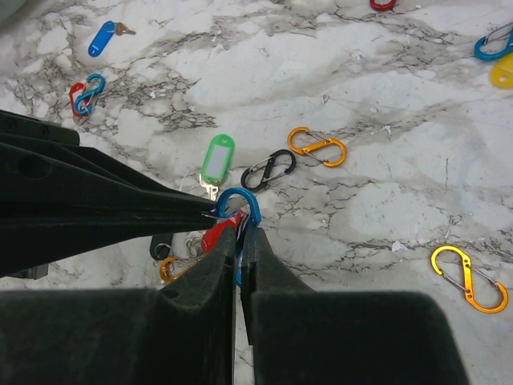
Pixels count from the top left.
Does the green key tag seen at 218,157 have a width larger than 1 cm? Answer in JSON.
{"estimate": true}
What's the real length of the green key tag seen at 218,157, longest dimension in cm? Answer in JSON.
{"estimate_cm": 6}
